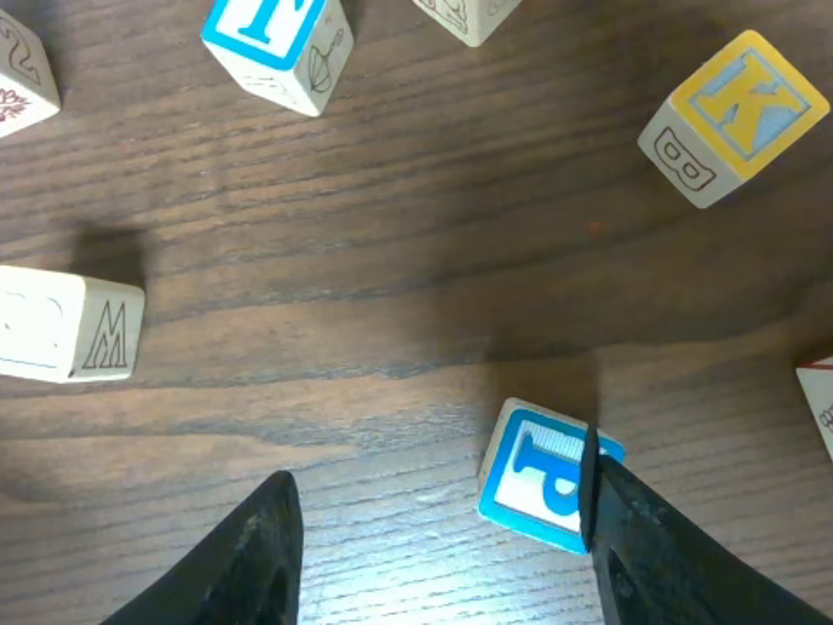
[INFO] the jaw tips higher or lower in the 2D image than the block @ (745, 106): lower
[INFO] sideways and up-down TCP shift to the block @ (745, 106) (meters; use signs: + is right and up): (+0.081, +0.059)
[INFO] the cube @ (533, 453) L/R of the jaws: right
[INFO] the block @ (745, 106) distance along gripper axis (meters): 0.081
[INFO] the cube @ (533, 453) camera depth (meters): 0.140
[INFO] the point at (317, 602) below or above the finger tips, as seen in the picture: below
